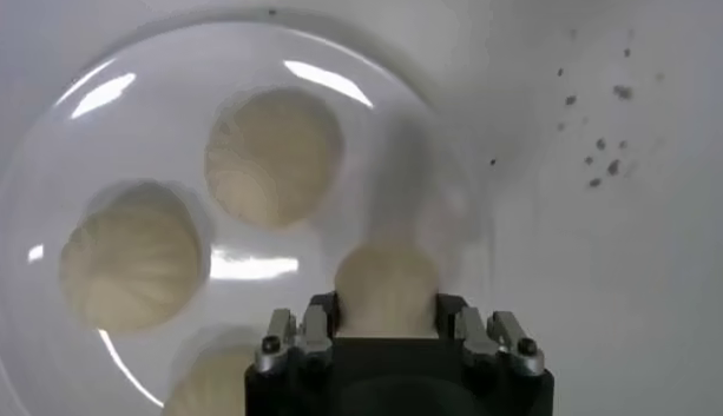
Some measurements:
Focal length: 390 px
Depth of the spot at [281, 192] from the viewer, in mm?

I'd say 252 millimetres.

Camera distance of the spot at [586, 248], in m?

Close to 0.290 metres.

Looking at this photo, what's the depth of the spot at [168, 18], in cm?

The spot at [168, 18] sits about 26.4 centimetres away.

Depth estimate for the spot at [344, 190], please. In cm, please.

Maybe 27.0 centimetres.

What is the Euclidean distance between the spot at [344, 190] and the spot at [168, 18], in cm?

Roughly 16.8 centimetres in a straight line.

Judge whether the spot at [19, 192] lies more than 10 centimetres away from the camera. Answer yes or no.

Yes

